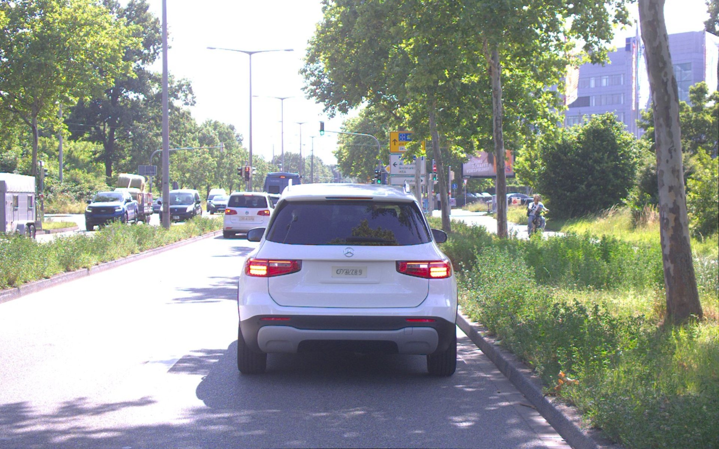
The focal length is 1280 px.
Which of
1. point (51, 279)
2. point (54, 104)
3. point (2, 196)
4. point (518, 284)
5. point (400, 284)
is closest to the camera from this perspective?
point (400, 284)

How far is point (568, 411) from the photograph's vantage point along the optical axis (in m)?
8.54

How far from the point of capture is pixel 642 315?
14.1 metres

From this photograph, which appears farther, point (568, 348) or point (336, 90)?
point (336, 90)

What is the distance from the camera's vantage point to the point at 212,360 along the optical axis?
1175 centimetres

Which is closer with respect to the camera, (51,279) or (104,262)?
(51,279)

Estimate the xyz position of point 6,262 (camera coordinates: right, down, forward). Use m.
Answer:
(-5.34, 0.64, 19.56)

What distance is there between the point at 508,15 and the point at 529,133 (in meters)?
20.5

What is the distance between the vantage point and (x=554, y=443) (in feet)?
26.7

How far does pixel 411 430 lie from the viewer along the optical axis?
845 cm

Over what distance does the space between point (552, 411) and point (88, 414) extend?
3.21m

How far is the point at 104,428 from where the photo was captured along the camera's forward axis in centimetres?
838

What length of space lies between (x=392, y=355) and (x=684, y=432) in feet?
11.4

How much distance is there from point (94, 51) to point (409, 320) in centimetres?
4962

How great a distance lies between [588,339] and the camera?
9935 mm

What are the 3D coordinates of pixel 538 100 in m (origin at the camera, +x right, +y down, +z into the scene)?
(5.80, -3.78, 40.96)

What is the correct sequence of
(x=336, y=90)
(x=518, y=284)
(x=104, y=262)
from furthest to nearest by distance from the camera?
(x=336, y=90) → (x=104, y=262) → (x=518, y=284)

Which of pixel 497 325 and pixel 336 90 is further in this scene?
pixel 336 90

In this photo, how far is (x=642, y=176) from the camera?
5832cm

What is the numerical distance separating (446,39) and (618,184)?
111 ft

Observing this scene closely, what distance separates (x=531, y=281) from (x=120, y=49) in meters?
45.7

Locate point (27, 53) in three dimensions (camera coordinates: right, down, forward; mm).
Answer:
(-14499, -7280, 56536)

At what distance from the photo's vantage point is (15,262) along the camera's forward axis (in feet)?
61.8
